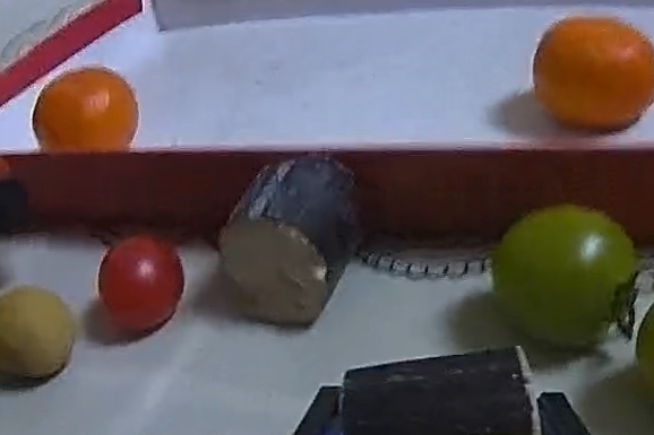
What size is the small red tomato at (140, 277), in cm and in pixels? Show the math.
Physical size ≈ 2.9 cm
Edge pixels: (140, 236), (140, 337)
Apparent size = 337 − 236 = 101 px
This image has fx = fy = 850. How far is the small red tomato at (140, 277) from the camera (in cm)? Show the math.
Depth = focal length × physical size / apparent size = 850 × 2.9 / 101 = 24.4 cm
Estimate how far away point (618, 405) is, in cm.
18.6
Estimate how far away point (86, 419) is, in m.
0.201
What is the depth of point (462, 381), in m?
0.132
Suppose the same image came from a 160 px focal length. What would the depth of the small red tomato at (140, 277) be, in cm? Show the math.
Depth = focal length × physical size / apparent size = 160 × 2.9 / 101 = 4.6 cm
